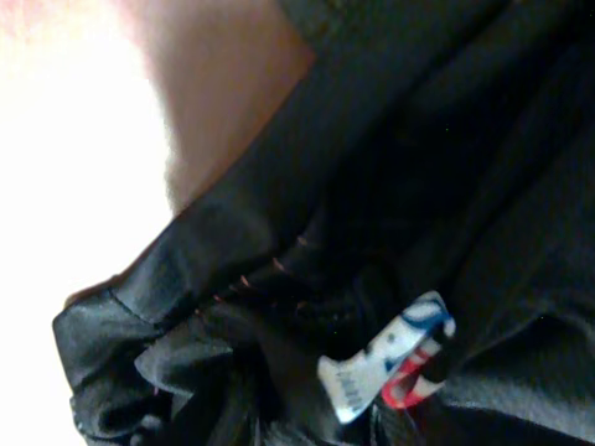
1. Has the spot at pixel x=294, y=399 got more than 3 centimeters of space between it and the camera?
yes
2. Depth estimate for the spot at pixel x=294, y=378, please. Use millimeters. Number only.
81
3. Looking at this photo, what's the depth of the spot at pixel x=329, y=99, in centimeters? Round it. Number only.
7
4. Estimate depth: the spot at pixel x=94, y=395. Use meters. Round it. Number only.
0.11
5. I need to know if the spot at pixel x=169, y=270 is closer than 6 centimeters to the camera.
no
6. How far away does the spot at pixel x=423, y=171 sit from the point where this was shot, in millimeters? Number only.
82
